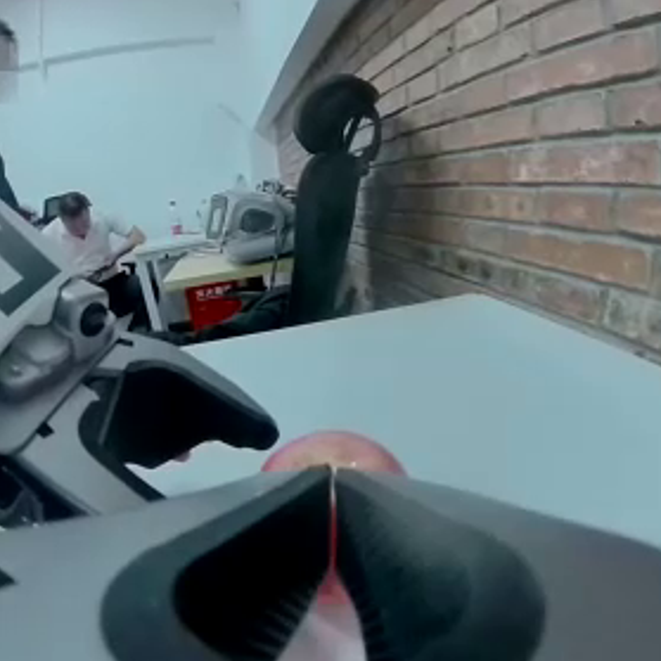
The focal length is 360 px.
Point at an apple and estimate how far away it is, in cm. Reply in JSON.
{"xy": [335, 453], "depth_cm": 16.3}
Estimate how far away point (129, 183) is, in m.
2.06
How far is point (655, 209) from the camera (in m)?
0.30
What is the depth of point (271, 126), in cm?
221.1
